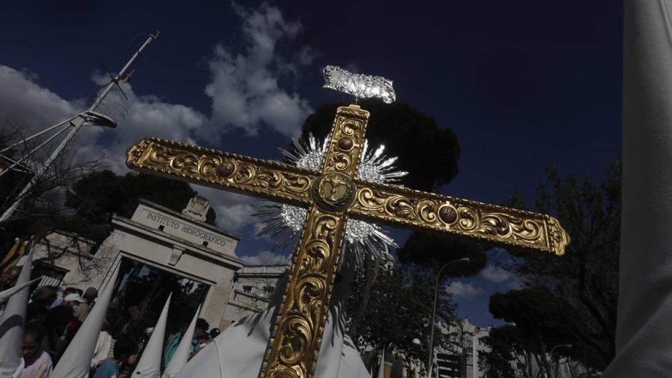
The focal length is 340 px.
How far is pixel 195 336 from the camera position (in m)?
7.06

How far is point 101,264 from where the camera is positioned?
14.9 m

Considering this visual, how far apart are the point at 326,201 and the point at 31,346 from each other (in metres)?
3.14

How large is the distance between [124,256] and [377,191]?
16.9m

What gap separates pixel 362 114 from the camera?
292 cm

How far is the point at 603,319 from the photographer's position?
8500mm

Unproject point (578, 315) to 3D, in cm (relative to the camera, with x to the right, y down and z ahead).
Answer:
(714, 372, 991)

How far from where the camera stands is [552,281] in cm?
1034

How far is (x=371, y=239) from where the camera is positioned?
271cm

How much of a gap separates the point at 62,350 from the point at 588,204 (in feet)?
41.3

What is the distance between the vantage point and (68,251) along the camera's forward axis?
14.1 m

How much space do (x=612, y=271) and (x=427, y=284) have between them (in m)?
10.8

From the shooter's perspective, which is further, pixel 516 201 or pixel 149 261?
pixel 149 261

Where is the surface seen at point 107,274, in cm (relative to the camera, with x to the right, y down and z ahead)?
(-989, 368, 1459)

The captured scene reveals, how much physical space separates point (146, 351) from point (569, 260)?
10.4 meters

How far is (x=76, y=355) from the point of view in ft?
8.21

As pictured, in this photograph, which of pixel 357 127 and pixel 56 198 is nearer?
pixel 357 127

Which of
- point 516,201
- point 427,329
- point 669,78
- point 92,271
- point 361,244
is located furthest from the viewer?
point 427,329

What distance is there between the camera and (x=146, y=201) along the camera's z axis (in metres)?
17.2

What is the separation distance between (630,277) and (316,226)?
1871 mm

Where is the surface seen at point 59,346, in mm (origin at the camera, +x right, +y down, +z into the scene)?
(-3681, 2095, 4488)

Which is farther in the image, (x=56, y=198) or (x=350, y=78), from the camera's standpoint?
(x=56, y=198)

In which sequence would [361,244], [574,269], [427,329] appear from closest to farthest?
[361,244], [574,269], [427,329]
